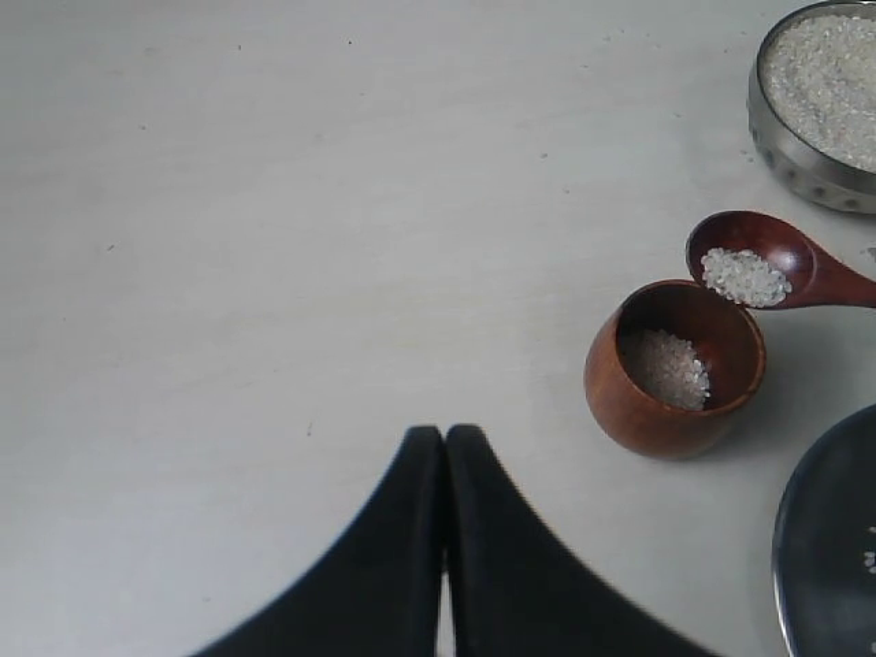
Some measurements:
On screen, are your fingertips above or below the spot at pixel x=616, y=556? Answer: Above.
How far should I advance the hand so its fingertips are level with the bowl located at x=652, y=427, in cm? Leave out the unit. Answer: 17
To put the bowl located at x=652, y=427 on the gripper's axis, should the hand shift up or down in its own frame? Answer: down
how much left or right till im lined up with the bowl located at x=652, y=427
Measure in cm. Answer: 10 to the right
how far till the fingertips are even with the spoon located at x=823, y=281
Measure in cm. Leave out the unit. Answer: 19
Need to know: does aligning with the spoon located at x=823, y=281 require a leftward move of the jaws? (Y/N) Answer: N.
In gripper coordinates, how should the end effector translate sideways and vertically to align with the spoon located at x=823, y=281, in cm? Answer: 17 to the right and 3 down
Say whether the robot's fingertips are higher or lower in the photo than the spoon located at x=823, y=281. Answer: Lower.
